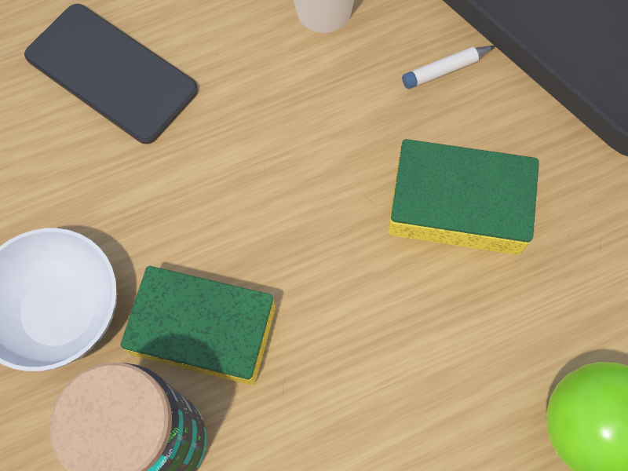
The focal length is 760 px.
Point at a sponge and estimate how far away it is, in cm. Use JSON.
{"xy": [465, 197], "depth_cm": 58.7}
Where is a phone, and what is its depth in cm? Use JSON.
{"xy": [111, 73], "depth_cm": 66.4}
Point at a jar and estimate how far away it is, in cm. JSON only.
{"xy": [125, 422], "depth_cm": 43.7}
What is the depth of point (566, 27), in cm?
67.8
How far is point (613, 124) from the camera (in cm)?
61.9
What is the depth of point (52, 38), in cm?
67.7
